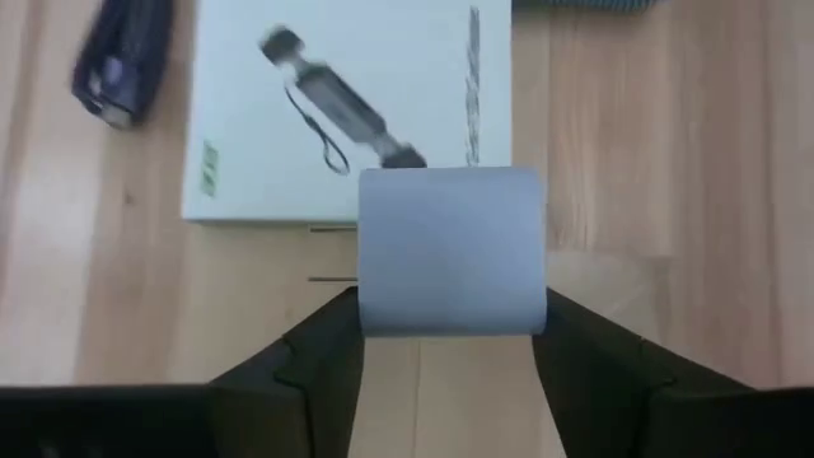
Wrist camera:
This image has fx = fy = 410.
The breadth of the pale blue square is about 0.042 meters.
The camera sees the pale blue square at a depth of 0.093 meters.
